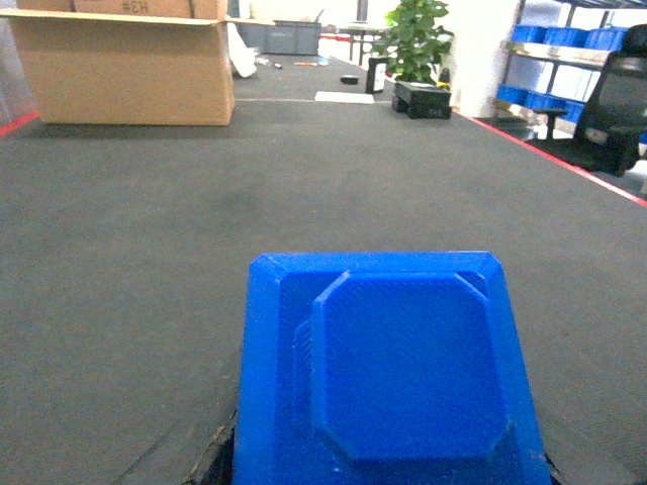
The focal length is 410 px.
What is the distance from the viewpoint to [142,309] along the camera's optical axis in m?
0.43

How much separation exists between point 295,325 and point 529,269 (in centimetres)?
54.9

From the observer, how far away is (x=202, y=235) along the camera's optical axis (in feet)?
1.90

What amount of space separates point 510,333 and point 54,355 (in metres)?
0.43

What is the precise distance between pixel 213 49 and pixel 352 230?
66.5 cm

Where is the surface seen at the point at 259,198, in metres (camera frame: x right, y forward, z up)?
(-0.125, 0.698, 0.093)

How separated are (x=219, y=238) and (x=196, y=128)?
0.59 metres

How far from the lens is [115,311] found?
42.9 centimetres

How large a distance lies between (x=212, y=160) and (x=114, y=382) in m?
0.60

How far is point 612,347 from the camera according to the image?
1.375 feet

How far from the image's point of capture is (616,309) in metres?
0.48

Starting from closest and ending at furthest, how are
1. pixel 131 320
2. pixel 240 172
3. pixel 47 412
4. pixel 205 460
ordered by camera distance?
pixel 205 460, pixel 47 412, pixel 131 320, pixel 240 172

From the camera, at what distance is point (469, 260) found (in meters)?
0.07

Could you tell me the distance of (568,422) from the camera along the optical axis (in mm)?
337

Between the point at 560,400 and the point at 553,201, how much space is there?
0.51 m

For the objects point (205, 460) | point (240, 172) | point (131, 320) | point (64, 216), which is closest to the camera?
point (205, 460)

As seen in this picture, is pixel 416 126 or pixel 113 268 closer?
pixel 113 268

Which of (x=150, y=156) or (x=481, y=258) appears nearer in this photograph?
(x=481, y=258)

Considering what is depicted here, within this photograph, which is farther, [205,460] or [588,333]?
[588,333]

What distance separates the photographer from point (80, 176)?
74.8cm

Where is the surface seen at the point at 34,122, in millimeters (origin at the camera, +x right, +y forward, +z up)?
(-750, 1023, 330)

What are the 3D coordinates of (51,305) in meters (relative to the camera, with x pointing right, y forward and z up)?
(-0.299, 0.432, -0.056)

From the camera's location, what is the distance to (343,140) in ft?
3.37
